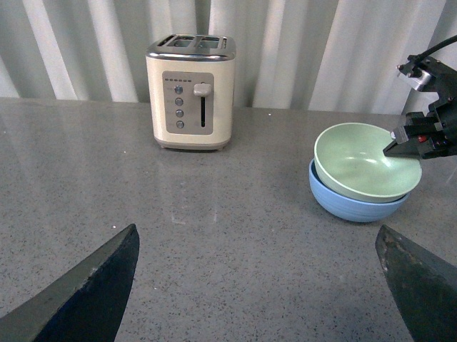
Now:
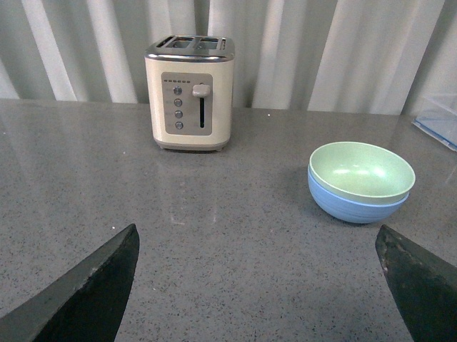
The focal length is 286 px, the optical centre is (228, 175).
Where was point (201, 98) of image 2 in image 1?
[202, 97]
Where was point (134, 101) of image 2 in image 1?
[135, 100]
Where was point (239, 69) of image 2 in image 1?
[240, 68]
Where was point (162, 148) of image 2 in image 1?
[163, 147]
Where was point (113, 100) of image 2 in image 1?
[114, 99]
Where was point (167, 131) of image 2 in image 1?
[168, 130]
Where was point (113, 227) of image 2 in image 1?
[114, 226]
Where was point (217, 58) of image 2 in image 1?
[218, 57]
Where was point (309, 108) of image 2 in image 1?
[310, 108]
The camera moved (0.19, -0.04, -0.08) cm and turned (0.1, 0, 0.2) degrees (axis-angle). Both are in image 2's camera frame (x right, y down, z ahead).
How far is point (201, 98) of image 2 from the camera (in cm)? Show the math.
Match in image 1: (202, 97)
Lens distortion: small
Corrected for the turn = (202, 97) rotated by (-0.1, 0, -0.2) degrees = (202, 98)
Disparity in x = 202 - 201 = 1 px, too small to triangulate
Depth ≈ 47.5 cm
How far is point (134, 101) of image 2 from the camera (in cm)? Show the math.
Match in image 1: (135, 100)
Lens distortion: small
Corrected for the turn = (135, 100) rotated by (-0.1, 0, -0.2) degrees = (135, 101)
Disparity in x = 135 - 134 = 1 px, too small to triangulate
Depth ≈ 77.6 cm
